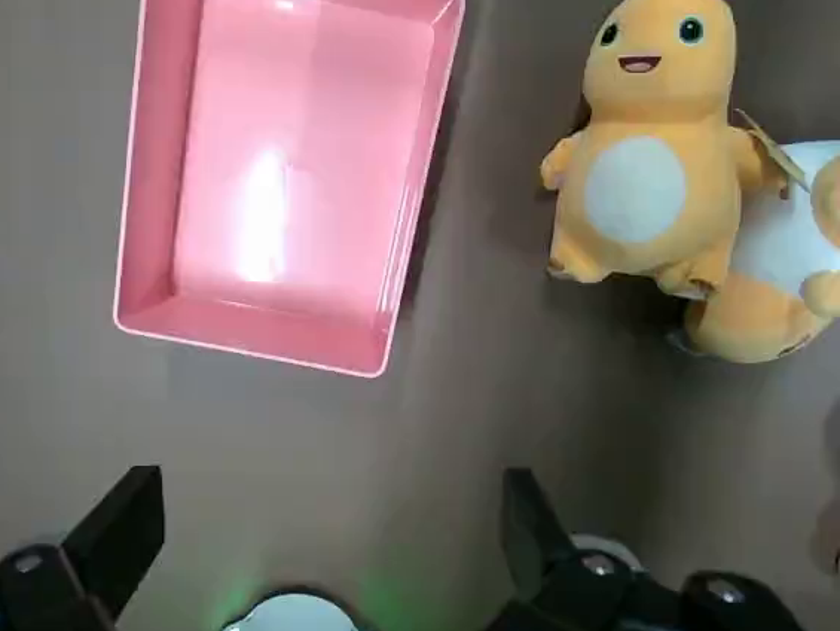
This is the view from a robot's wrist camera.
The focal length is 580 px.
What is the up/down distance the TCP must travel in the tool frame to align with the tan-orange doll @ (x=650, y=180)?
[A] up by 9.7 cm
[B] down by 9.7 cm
[A] up by 9.7 cm
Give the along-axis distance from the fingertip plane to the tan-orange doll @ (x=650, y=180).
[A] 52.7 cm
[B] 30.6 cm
[B] 30.6 cm
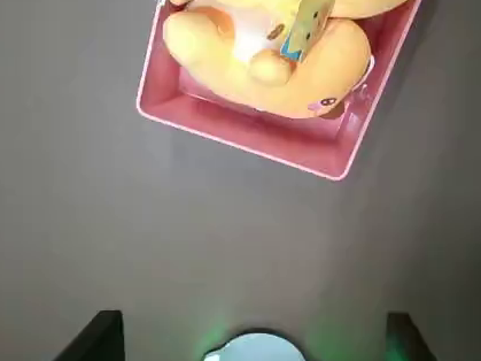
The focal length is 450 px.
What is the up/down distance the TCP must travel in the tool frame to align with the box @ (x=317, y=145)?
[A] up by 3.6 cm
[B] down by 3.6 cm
[A] up by 3.6 cm
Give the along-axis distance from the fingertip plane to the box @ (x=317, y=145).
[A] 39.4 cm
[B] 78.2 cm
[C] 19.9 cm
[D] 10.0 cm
[A] 39.4 cm
